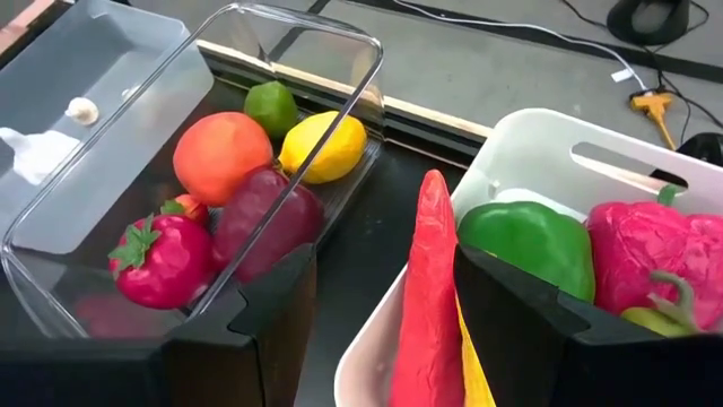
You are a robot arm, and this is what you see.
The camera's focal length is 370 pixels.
Input: Determine whether the long red chili at (428, 295) or the strawberry at (157, 263) is closer to the camera.
Output: The long red chili.
Input: How much distance separates the camera from the white basket at (515, 144) in cm? Round it.
Output: 22 cm.
Input: For this photo, is the green pepper at (530, 244) or pixel (81, 96) closer to the camera?
Output: The green pepper at (530, 244).
Input: distance camera pixel (632, 218)
Report lengths in cm. Round it.
Output: 18 cm.
Input: Along the viewing direction, how far away is pixel (34, 313) in cm? Round it.
Output: 20 cm.
